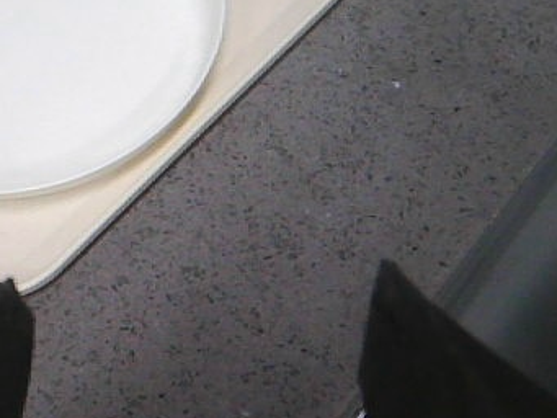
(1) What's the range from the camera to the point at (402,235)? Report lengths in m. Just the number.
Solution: 0.32
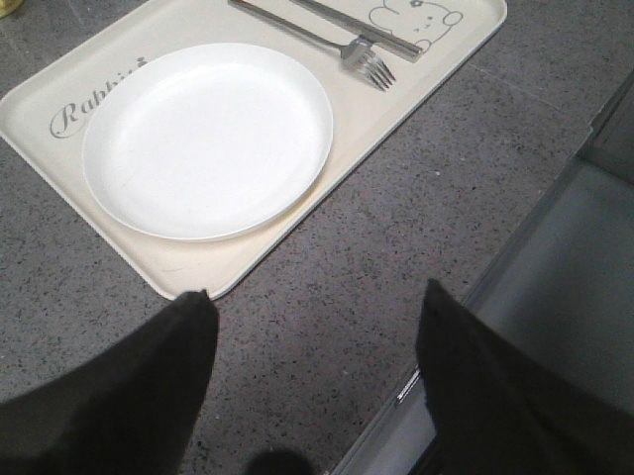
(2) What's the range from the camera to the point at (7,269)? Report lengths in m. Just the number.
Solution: 0.33
